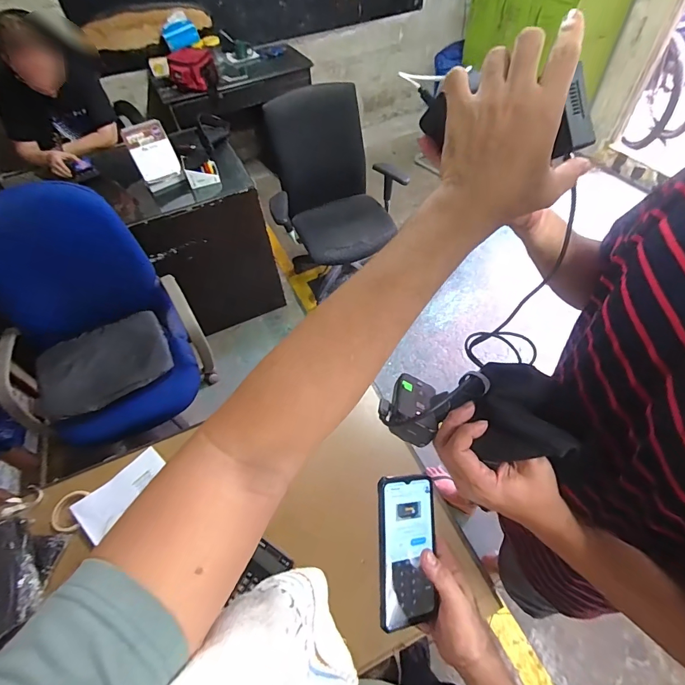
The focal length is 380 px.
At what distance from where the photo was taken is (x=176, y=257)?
1638 millimetres

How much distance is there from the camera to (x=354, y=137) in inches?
74.20

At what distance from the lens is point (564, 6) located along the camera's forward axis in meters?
2.047

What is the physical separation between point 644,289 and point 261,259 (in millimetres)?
1633

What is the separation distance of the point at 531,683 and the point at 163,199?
7.096ft

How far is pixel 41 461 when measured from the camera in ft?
5.129

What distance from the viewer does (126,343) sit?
1.450 meters

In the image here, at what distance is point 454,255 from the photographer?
0.996ft

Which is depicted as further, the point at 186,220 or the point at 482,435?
the point at 186,220

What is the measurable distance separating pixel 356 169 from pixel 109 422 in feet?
5.356

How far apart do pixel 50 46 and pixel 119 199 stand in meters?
0.677

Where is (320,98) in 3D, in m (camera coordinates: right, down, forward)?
(-0.096, -1.082, 1.701)

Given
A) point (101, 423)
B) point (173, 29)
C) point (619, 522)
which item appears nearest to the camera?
point (619, 522)

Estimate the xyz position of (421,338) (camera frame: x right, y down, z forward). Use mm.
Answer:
(414, -19, 2004)

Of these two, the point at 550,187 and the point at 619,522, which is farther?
the point at 619,522

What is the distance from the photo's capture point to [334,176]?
6.454 feet

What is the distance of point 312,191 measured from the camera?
6.410ft

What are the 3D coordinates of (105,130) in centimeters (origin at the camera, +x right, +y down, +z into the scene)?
(-117.7, -105.2, 190.4)

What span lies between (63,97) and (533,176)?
229.4 cm

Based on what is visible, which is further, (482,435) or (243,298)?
(243,298)

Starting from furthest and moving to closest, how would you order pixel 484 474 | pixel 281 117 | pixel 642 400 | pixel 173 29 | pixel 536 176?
pixel 173 29
pixel 281 117
pixel 642 400
pixel 484 474
pixel 536 176

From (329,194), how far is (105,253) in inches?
43.69

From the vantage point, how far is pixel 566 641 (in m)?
1.195
